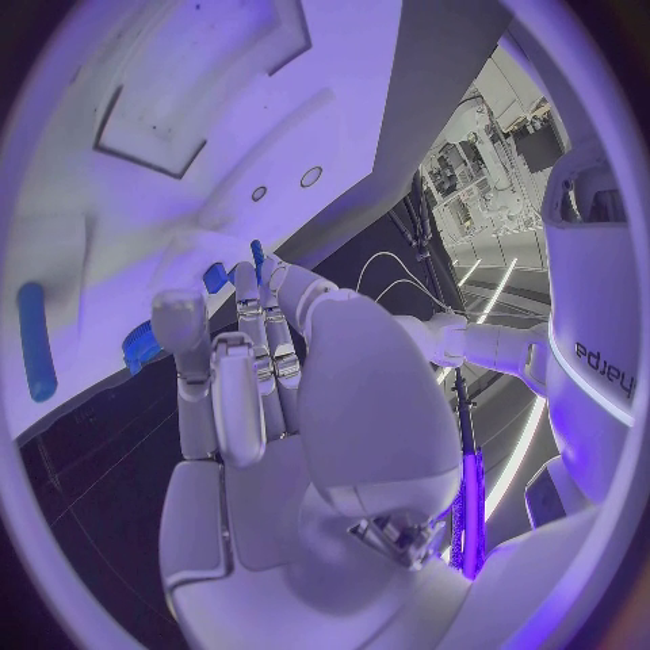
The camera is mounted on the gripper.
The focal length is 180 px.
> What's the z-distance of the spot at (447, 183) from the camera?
249.9 centimeters
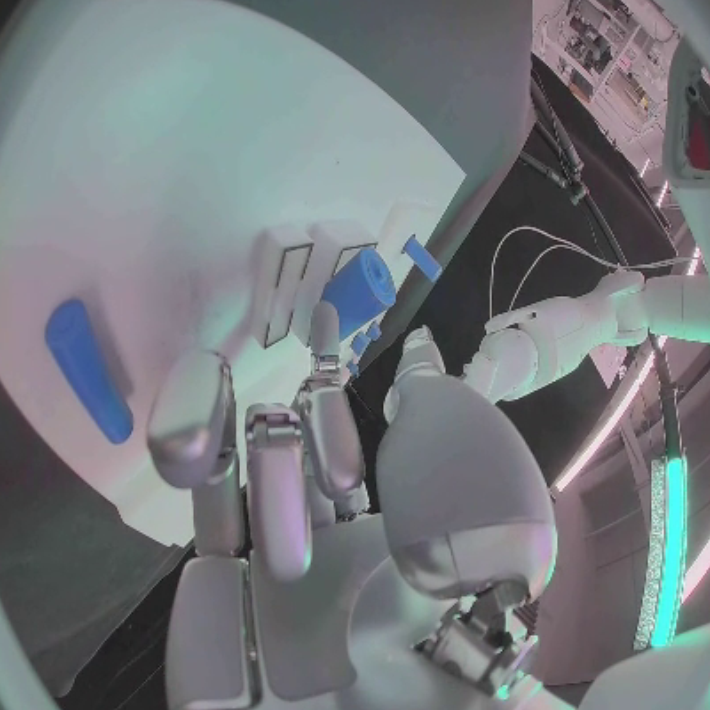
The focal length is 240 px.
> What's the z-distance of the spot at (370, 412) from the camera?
111.8 centimeters
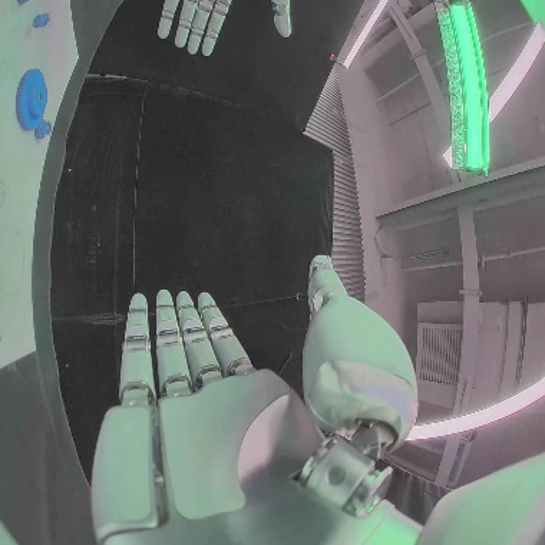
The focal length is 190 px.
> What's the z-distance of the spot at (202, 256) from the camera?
77.7 centimeters
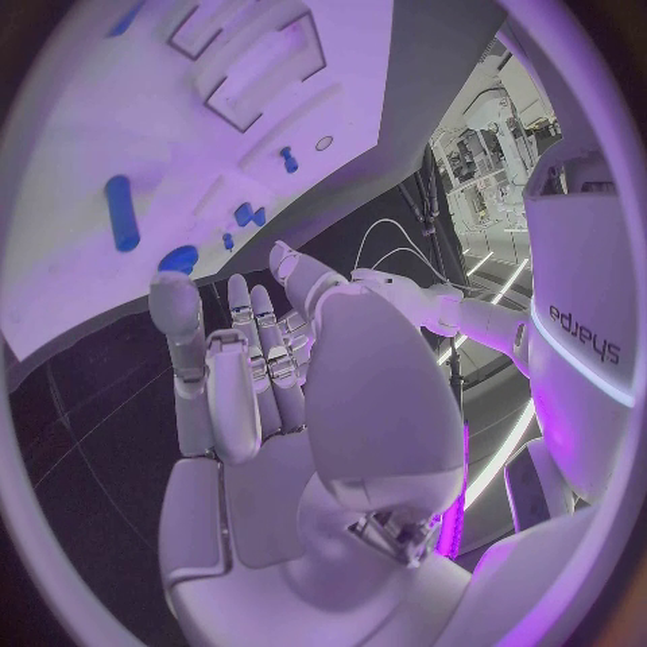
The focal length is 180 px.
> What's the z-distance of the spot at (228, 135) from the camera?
10.0 centimeters
